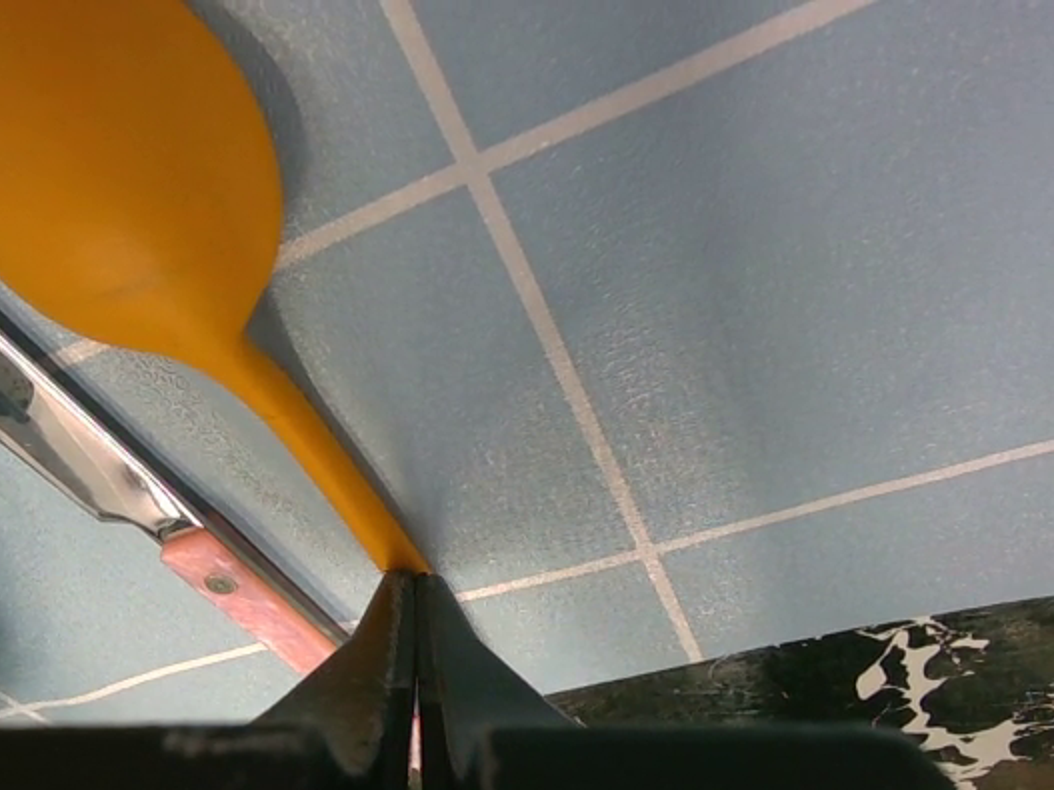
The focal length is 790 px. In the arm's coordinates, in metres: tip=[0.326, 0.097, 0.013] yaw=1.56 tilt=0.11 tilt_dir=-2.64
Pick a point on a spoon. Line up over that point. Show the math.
Spoon: at (93, 135)
Spot straight below the gripper: (416, 566)
Error right in the picture ~ -0.033 m
Error up in the picture ~ 0.087 m
Picture right, in the arm's axes = (cos(yaw), sin(yaw)) = (cos(1.56), sin(1.56)) = (0.011, 1.000)
Picture up, in the arm's axes = (-sin(yaw), cos(yaw)) = (-1.000, 0.011)
Move = error right * picture right + error up * picture up = -0.033 * (0.011, 1.000) + 0.087 * (-1.000, 0.011) = (-0.087, -0.032) m
Target = tip + move = (0.326, 0.097) + (-0.087, -0.032) = (0.239, 0.065) m
Length of the move = sqrt((-0.087)**2 + (-0.032)**2) = 0.093 m
Already lined up (within 0.02 m)? 0.093 >= 0.02, so no
